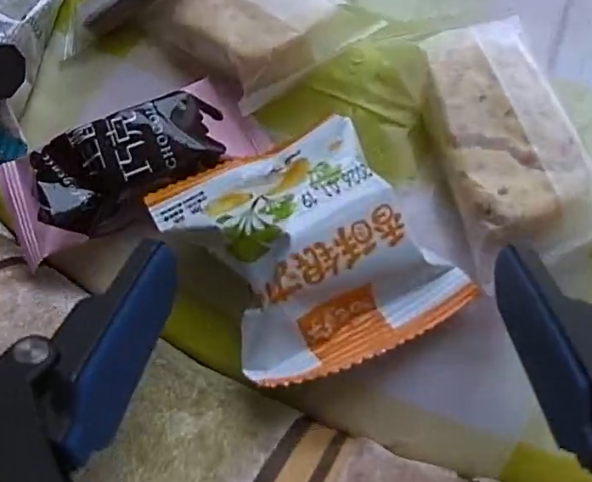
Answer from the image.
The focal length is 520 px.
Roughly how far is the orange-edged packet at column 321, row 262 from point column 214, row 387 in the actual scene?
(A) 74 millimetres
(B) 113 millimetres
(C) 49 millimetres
(C) 49 millimetres
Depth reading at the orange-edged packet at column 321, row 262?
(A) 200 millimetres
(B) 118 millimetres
(B) 118 millimetres
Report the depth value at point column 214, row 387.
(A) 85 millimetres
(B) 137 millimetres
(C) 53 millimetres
(B) 137 millimetres
